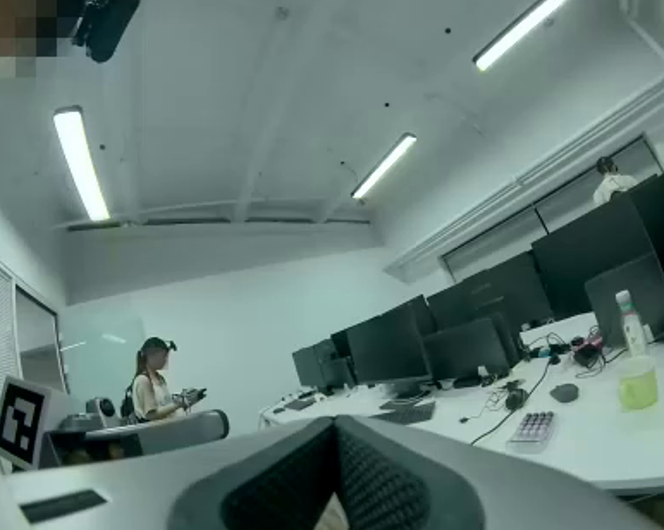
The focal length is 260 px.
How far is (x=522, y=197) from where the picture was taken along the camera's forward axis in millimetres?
2888

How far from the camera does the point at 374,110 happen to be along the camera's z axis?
2.88 metres

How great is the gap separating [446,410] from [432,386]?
12.57 inches

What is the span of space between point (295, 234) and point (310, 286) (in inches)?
36.04

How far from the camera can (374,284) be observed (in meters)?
4.28

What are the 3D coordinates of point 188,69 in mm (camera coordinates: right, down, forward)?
(-1239, -1703, 1824)

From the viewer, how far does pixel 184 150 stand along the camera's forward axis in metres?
2.55

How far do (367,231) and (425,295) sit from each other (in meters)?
1.59

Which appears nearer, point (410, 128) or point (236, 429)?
point (236, 429)

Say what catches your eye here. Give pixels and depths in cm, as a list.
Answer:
- calculator (532, 429): 43.5 cm

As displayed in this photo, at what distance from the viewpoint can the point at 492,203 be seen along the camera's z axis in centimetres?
309.8

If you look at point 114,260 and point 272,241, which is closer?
point 114,260

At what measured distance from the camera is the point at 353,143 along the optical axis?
3292 millimetres

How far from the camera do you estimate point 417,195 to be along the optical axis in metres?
4.13

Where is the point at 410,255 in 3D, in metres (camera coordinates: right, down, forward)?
(1.303, -0.164, 4.224)

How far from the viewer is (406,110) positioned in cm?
294.3

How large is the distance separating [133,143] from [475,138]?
4.14 meters

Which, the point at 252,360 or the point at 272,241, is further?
the point at 272,241
